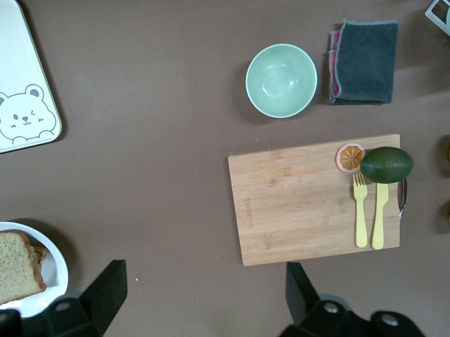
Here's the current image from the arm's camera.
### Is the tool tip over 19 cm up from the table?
yes

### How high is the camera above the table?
about 53.2 cm

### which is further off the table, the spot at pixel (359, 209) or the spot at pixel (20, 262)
the spot at pixel (20, 262)

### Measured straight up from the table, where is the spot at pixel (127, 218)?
about 0.0 cm

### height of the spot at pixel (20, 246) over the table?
about 4.6 cm

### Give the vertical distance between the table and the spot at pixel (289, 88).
about 1.5 cm

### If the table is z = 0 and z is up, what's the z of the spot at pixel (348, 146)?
about 1.7 cm

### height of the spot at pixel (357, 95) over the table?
about 3.5 cm

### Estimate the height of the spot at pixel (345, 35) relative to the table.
about 1.7 cm

